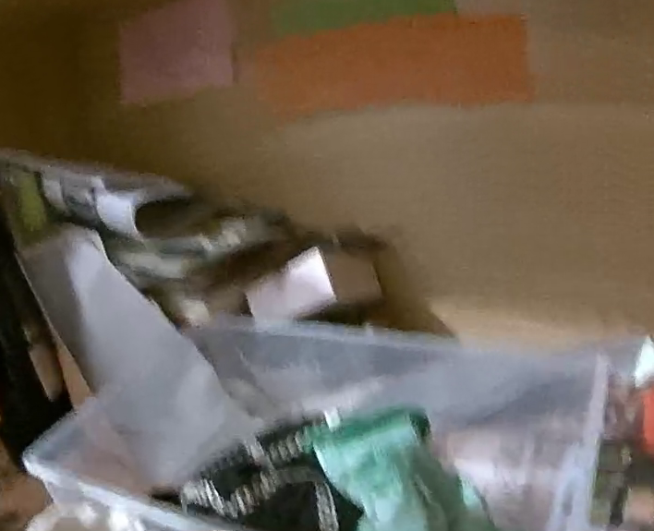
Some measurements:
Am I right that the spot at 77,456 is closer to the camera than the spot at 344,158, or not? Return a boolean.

true

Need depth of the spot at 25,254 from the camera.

38.6 cm

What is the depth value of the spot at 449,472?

23.2 cm

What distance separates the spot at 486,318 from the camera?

40.4 cm

